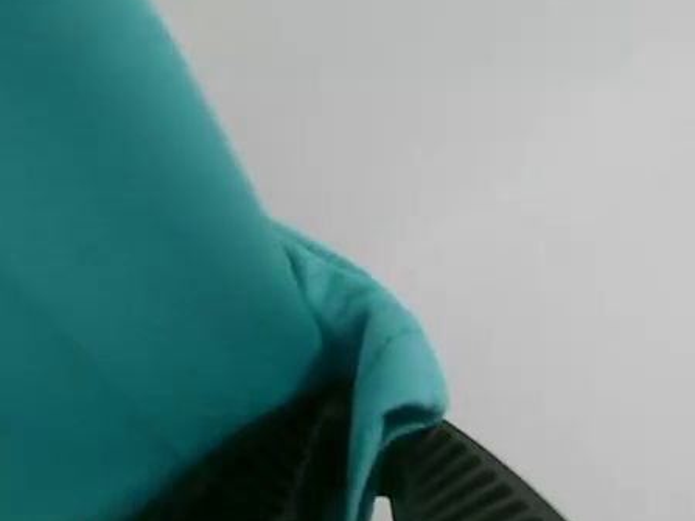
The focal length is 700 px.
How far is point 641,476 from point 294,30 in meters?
0.37

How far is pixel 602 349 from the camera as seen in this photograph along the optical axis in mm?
440

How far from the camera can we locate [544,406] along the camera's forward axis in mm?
450

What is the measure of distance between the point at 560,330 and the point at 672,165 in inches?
5.01

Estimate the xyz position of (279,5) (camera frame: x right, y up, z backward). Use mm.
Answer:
(-46, 173, -485)

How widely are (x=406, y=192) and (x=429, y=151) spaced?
0.106 feet

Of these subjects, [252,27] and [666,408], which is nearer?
[666,408]

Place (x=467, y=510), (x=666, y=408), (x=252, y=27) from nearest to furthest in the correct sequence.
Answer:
(x=467, y=510) < (x=666, y=408) < (x=252, y=27)

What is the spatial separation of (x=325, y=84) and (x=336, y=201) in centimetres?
8.1

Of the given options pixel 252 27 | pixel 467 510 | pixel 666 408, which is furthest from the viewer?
pixel 252 27

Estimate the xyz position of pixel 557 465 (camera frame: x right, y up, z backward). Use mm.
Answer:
(136, -133, -443)

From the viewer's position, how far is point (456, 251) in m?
0.48

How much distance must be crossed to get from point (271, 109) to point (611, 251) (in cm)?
25.4

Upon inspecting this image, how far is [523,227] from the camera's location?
1.521 ft

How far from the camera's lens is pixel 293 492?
10.0 cm

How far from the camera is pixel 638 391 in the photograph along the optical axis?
43.0 cm

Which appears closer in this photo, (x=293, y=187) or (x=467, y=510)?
(x=467, y=510)

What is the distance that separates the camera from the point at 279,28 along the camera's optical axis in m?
0.49

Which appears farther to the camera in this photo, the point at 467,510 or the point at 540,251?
the point at 540,251

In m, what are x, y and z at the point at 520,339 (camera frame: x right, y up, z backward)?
(0.115, -0.053, -0.460)

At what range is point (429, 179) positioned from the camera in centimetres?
48.3

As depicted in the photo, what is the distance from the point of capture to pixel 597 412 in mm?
440

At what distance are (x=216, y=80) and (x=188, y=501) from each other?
0.44 meters
